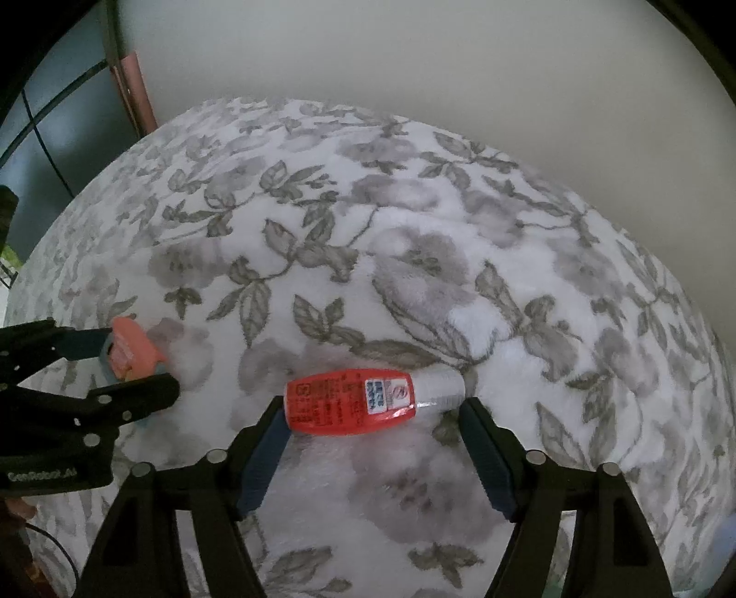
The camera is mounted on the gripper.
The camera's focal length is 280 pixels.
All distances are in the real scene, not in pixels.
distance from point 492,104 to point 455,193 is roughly 158 mm
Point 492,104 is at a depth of 219 mm.
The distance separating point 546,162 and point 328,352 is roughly 302 mm.
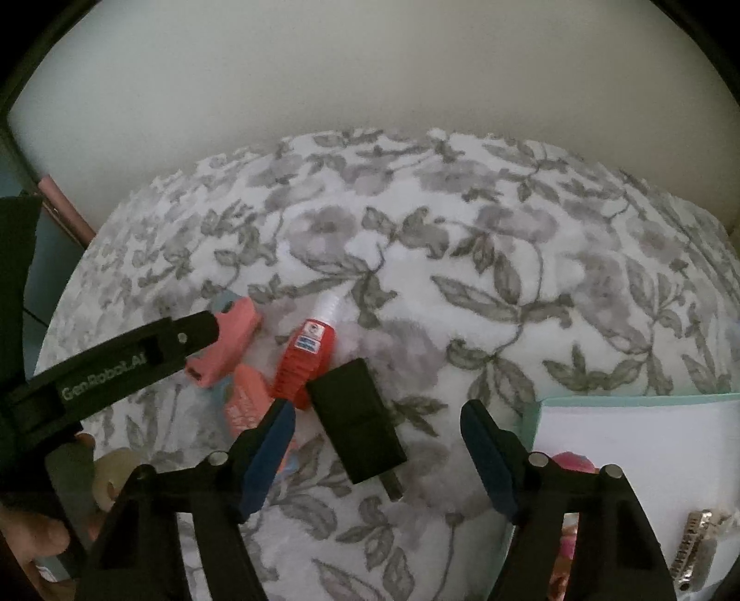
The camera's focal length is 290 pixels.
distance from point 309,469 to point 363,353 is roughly 76 mm
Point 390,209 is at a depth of 216 mm.
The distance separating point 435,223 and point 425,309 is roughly 72 mm.
